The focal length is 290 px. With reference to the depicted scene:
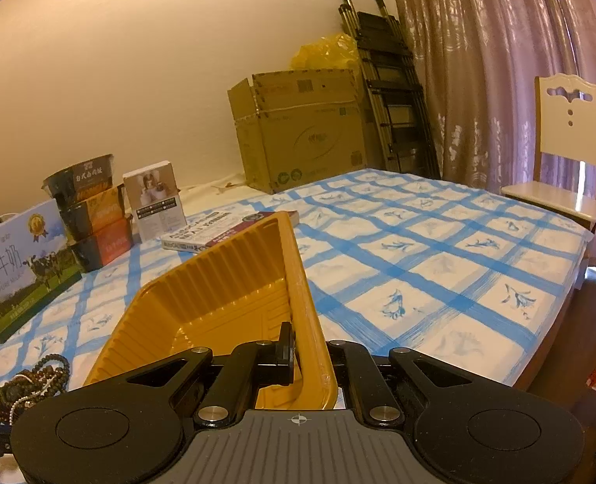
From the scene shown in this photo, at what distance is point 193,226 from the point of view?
0.66m

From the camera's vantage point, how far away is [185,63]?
3.653ft

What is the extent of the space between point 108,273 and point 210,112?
97.1 centimetres

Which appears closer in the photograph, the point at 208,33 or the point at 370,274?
the point at 370,274

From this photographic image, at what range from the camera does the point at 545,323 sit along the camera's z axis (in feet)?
0.74

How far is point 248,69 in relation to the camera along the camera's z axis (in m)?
1.26

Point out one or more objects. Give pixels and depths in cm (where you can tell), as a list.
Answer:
- folded ladder (393, 86): 147.9 cm
- cardboard box (303, 129): 92.2 cm
- white chair (565, 145)

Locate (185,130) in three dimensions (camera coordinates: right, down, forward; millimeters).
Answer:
(-515, -519, 1208)

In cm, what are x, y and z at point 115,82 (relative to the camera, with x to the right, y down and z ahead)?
(-81.5, -73.3, 98.4)

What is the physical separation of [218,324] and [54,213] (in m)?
0.52

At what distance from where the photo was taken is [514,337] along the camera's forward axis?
22.4 centimetres

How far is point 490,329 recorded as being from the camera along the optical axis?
0.24 m

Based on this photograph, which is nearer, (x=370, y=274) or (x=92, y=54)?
(x=370, y=274)

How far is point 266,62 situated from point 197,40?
372mm

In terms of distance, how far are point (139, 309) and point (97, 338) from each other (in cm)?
13.7

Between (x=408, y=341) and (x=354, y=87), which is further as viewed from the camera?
(x=354, y=87)

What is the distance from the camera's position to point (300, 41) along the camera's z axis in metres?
1.32

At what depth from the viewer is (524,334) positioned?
22.3 cm
